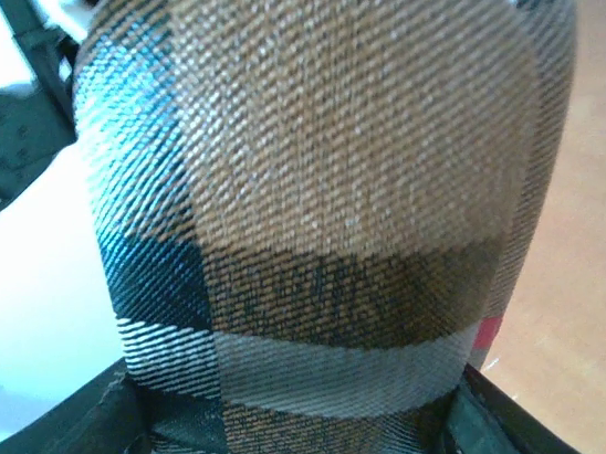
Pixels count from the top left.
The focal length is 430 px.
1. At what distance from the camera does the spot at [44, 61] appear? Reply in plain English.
Estimated at 25.4 cm.
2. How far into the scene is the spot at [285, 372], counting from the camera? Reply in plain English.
Roughly 6.8 cm.
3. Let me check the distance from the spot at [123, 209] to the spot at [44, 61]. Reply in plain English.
I'd say 25.7 cm.
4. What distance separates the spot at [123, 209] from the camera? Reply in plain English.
That's 5.7 cm.
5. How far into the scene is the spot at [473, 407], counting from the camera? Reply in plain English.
The camera is 7.2 cm from the spot at [473, 407].
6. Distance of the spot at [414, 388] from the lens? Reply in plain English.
Around 7.2 cm.
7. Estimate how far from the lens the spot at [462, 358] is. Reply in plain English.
Roughly 7.4 cm from the viewpoint.
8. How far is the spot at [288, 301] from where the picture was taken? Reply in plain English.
I'd say 6.2 cm.
